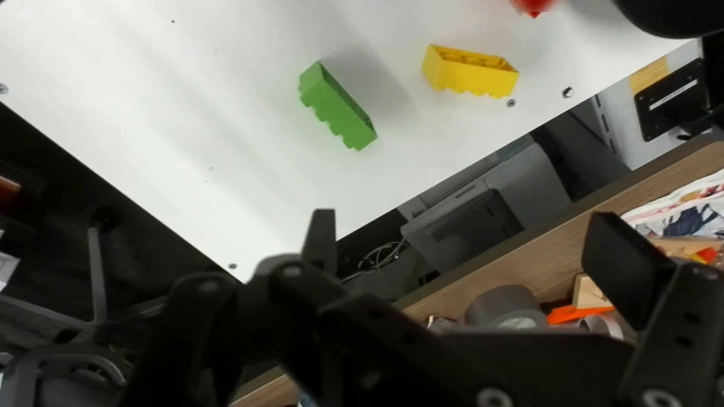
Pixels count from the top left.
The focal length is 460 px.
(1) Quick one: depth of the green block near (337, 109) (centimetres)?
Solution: 32.5 cm
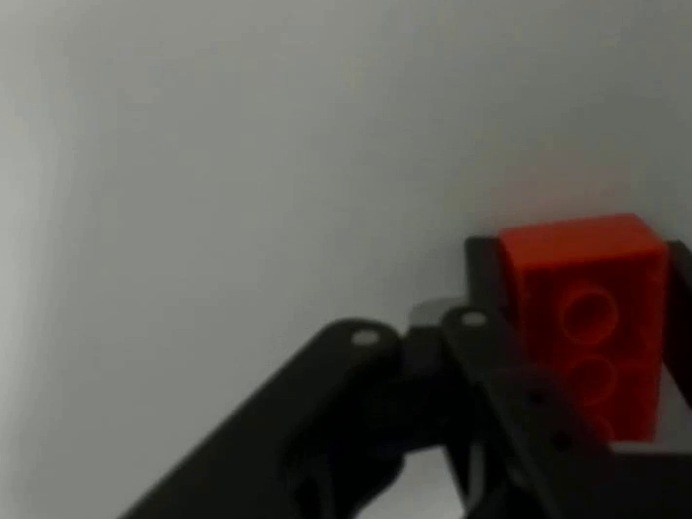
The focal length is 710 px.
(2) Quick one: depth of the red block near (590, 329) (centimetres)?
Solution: 14.7 cm
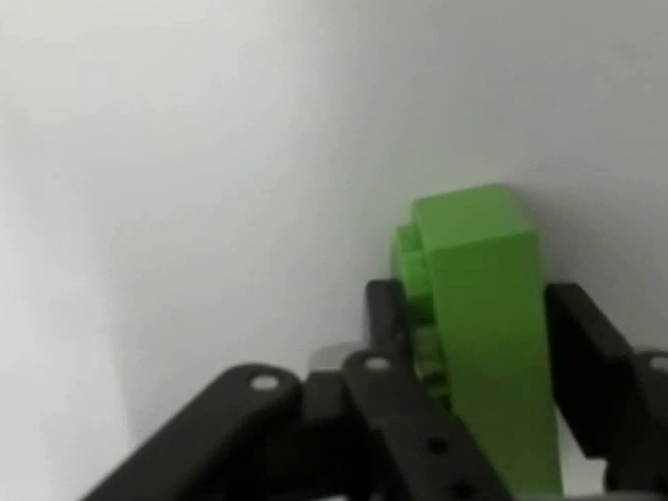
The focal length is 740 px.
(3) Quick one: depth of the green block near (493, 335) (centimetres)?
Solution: 13.3 cm
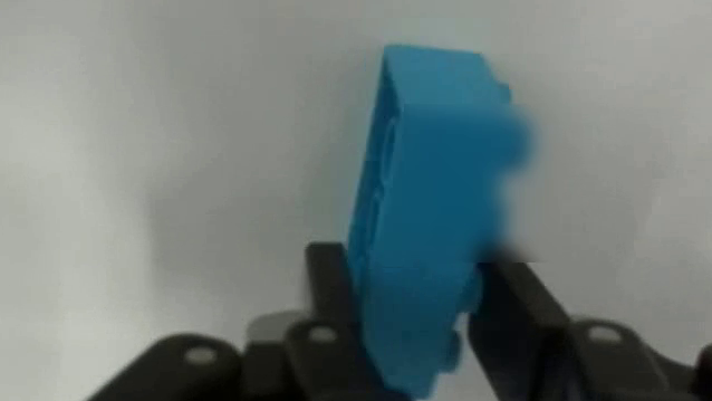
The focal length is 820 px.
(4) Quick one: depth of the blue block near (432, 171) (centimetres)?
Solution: 15.1 cm
